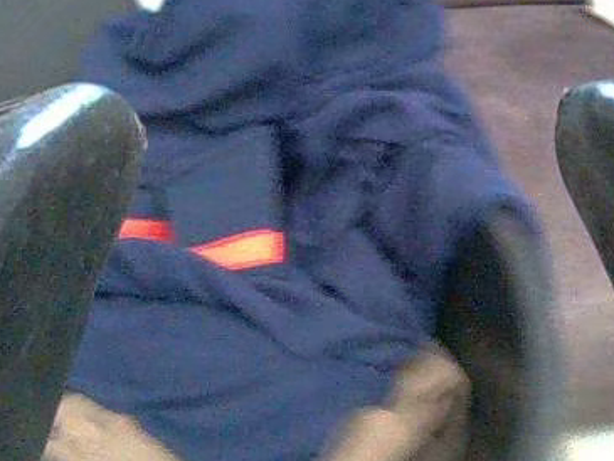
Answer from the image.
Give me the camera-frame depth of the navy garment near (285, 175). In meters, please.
0.330 m
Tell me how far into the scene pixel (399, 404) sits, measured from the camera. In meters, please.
0.269 m
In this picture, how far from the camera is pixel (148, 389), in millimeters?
269 mm
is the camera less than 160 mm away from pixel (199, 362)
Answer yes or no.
No
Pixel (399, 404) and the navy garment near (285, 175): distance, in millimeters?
122 mm
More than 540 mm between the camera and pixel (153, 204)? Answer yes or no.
No
